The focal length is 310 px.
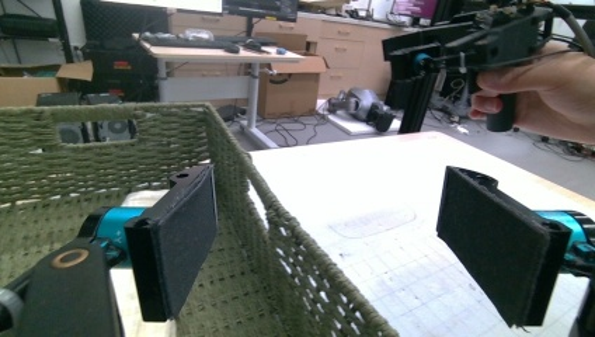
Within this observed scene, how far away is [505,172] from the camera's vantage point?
627 mm

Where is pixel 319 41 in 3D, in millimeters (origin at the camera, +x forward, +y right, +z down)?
(2858, 201, -1195)

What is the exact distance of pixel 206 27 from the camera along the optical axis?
2.34 metres

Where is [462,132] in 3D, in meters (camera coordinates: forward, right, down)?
(3.006, 1.631, -0.356)

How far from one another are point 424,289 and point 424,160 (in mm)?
360

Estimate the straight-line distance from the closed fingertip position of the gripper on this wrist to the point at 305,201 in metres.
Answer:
0.33

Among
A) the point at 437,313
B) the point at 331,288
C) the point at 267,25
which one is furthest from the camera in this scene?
the point at 267,25

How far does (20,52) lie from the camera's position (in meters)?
2.42

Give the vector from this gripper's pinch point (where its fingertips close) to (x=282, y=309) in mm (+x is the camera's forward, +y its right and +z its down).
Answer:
(142, -22, 111)

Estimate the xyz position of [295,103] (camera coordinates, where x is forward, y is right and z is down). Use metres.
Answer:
(2.682, -0.021, -0.575)

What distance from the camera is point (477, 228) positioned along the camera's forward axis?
0.08 meters

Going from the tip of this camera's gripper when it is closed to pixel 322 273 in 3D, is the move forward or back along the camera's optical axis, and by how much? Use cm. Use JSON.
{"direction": "forward", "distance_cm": 6.8}

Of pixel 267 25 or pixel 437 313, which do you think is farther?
pixel 267 25

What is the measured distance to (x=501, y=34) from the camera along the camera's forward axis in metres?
0.22

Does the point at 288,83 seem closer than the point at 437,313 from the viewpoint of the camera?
No

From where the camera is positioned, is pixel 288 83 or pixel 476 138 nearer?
pixel 288 83

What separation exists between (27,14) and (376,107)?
9.413 ft

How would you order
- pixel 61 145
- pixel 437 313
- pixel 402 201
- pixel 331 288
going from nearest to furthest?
pixel 331 288
pixel 437 313
pixel 61 145
pixel 402 201

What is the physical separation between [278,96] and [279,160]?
2107 millimetres

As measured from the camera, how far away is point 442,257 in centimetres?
37.2

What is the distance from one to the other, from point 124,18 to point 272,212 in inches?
115.42

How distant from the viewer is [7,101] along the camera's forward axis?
1949 millimetres

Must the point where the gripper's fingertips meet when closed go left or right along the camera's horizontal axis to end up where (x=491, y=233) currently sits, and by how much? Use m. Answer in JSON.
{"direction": "right", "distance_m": 0.040}

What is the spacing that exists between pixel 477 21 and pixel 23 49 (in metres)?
3.29

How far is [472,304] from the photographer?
1.030ft

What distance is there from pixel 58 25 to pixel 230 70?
1384mm

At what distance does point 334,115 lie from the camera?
2828 mm
